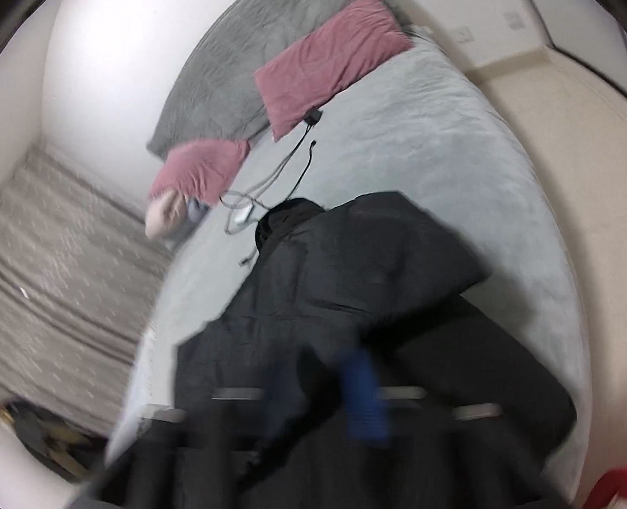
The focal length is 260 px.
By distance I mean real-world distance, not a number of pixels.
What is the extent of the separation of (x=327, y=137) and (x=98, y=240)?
2336 millimetres

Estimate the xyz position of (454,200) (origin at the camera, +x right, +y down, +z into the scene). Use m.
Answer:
(0.137, -0.055, 0.226)

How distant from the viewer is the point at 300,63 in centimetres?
74.7

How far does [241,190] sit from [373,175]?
2.224 ft

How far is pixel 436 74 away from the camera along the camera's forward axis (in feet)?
1.268

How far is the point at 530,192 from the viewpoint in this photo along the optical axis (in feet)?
0.558

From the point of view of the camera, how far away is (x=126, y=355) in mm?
1706

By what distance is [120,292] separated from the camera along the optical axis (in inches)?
72.48

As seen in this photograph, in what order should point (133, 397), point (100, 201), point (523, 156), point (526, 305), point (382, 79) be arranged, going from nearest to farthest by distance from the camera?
point (526, 305) < point (523, 156) < point (382, 79) < point (133, 397) < point (100, 201)

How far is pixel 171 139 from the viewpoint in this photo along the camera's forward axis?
1.338 m

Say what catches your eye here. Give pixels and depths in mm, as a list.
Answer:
- bed (425,149): 295 mm

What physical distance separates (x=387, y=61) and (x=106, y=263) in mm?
2481

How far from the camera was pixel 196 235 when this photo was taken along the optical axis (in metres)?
1.186

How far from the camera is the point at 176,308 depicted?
828mm

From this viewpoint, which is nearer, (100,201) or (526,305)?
(526,305)

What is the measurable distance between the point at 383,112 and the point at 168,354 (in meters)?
0.846

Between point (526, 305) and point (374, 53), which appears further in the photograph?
point (374, 53)

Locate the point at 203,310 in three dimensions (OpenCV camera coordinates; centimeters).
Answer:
(-27.6, 13.5, 60.1)
